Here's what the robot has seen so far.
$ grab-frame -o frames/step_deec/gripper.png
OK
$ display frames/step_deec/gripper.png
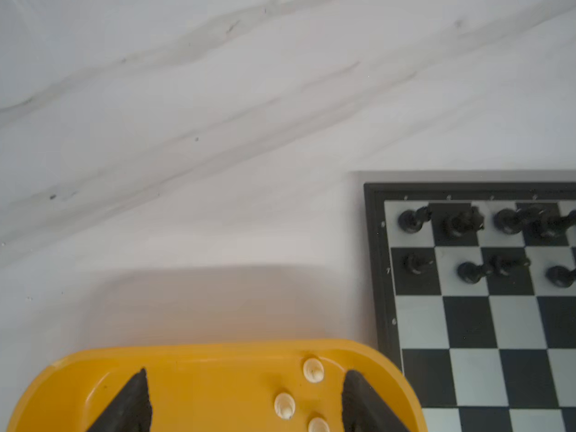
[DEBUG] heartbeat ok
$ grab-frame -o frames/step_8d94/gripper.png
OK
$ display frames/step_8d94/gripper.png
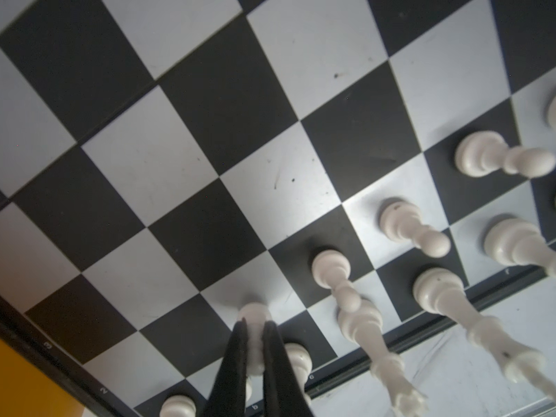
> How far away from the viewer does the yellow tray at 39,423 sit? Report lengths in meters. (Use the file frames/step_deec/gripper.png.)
Looks like 0.177m.
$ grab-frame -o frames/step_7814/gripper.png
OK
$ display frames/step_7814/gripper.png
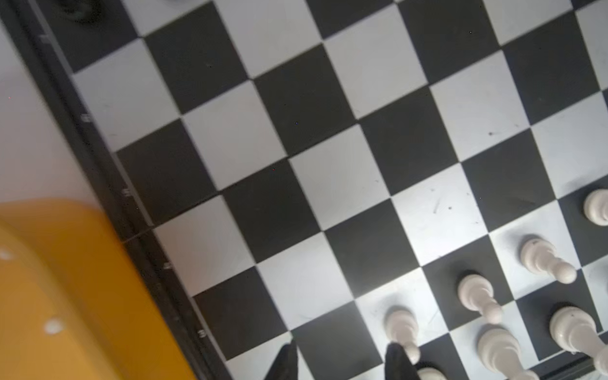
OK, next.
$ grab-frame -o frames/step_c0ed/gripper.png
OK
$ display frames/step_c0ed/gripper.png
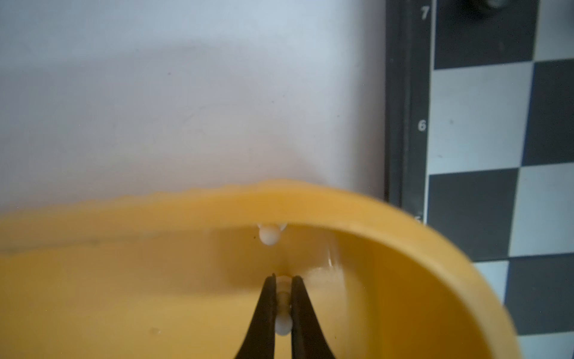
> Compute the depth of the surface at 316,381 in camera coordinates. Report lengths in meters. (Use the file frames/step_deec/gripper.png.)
0.239m, roughly.
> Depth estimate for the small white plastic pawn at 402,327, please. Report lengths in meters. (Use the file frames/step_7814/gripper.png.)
I'd estimate 0.153m.
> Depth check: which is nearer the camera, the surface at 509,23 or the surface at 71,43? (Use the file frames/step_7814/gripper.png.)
The surface at 509,23 is closest.
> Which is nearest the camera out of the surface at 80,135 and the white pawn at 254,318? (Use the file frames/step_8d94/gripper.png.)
The nearer one is the surface at 80,135.
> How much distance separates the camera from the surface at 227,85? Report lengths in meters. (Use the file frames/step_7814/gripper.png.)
Looks like 0.151m.
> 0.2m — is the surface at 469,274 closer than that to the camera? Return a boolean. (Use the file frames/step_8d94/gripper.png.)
True
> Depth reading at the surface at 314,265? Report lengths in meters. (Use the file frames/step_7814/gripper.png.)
0.159m.
